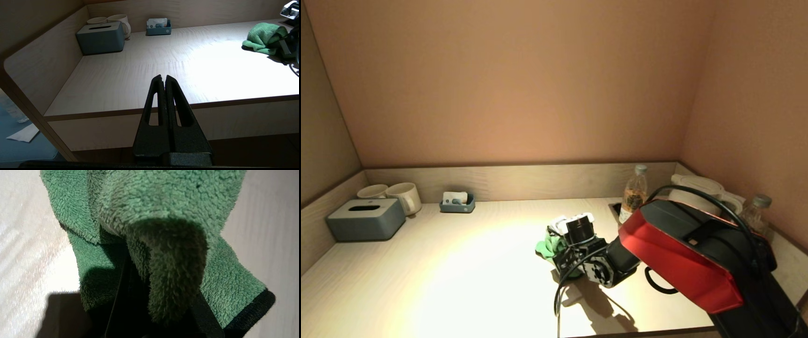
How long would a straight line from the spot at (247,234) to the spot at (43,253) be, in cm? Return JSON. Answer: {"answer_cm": 16}
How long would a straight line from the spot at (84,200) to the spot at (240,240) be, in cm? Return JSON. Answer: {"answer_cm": 13}
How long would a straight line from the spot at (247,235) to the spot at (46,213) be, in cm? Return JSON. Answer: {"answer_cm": 16}
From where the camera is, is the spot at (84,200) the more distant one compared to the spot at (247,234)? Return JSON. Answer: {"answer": false}
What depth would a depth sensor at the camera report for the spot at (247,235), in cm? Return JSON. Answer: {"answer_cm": 17}
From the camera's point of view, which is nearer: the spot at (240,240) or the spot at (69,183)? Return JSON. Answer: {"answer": "spot at (69,183)"}
